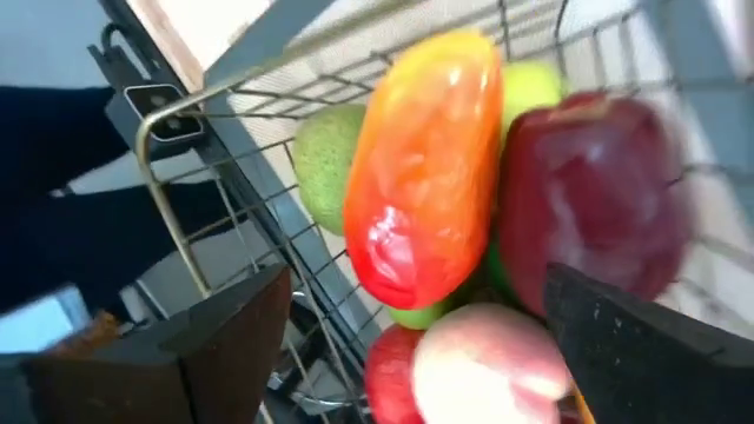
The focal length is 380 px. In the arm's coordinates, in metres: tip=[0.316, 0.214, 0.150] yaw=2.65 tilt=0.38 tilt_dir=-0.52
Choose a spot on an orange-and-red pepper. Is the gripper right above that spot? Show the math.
Orange-and-red pepper: pixel (430, 177)
Going straight down, the gripper lands at: (446, 235)
Gap right in the picture ≈ -0.007 m
Gap up in the picture ≈ 0.021 m
Picture right, in the arm's axes = (cos(yaw), sin(yaw)) = (cos(2.65), sin(2.65)) = (-0.882, 0.472)
Picture up, in the arm's axes = (-sin(yaw), cos(yaw)) = (-0.472, -0.882)
Move = gap right × picture right + gap up × picture up = -0.007 × (-0.882, 0.472) + 0.021 × (-0.472, -0.882) = (-0.004, -0.022) m
Target = tip + move = (0.316, 0.214) + (-0.004, -0.022) = (0.312, 0.192) m
Distance to move = √((-0.004)² + (-0.022)²) = 0.022 m
Lined up (within 0.02 m)? 0.022 ≥ 0.02, so no
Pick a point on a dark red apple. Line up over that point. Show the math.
Dark red apple: pixel (595, 201)
Going straight down, the gripper lands at: (446, 235)
Gap right in the picture ≈ 0.046 m
Gap up in the picture ≈ 0.018 m
Picture right, in the arm's axes = (cos(yaw), sin(yaw)) = (cos(2.65), sin(2.65)) = (-0.882, 0.472)
Picture up, in the arm's axes = (-sin(yaw), cos(yaw)) = (-0.472, -0.882)
Move = gap right × picture right + gap up × picture up = 0.046 × (-0.882, 0.472) + 0.018 × (-0.472, -0.882) = (-0.049, 0.006) m
Target = tip + move = (0.316, 0.214) + (-0.049, 0.006) = (0.267, 0.220) m
Distance to move = √((-0.049)² + 0.006²) = 0.049 m
Lined up to begin with (within 0.02 m)? 0.049 ≥ 0.02, so no
